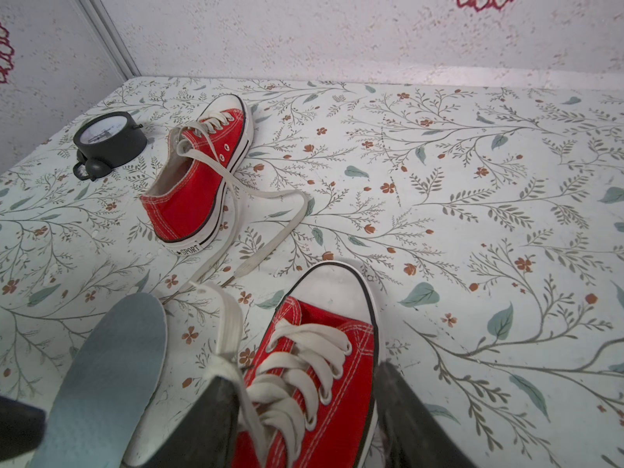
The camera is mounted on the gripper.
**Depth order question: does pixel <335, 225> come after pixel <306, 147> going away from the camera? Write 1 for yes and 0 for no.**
0

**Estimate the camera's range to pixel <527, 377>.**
Maybe 7.4 in.

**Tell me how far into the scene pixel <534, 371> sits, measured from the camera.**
Pixel <534, 371> sits about 7.5 in away.

